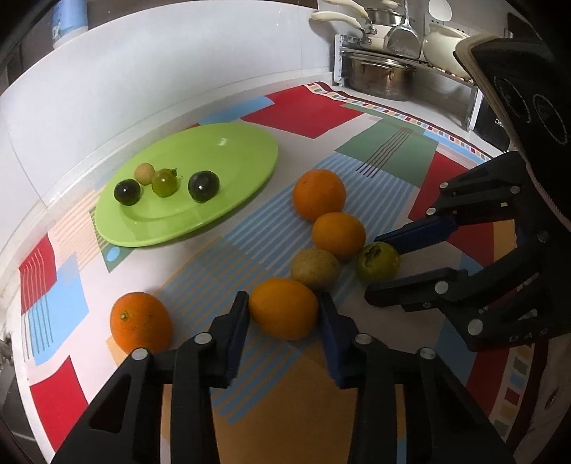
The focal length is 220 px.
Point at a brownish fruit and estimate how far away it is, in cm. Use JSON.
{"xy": [315, 268], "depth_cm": 11.4}
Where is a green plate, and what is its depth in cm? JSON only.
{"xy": [232, 153], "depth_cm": 22.7}
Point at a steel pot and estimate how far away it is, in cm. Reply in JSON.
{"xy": [380, 76], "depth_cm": 37.9}
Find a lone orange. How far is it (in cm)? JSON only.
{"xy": [140, 322], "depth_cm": 9.0}
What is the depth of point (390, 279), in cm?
11.7
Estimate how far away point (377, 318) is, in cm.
11.4
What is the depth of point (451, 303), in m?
0.07
